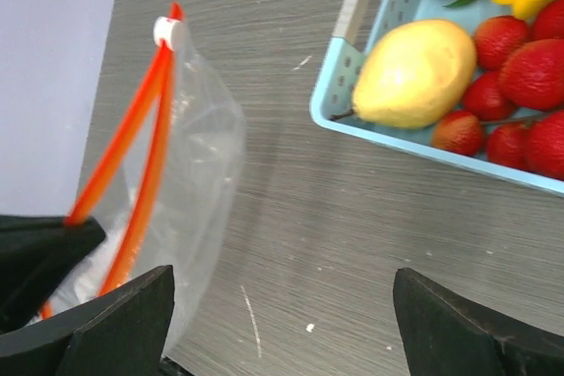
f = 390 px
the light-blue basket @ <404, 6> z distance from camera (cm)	31.8
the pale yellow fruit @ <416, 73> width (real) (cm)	7.1
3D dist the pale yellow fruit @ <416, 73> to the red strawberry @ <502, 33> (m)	0.064
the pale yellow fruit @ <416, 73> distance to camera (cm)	25.8
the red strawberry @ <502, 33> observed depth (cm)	25.8
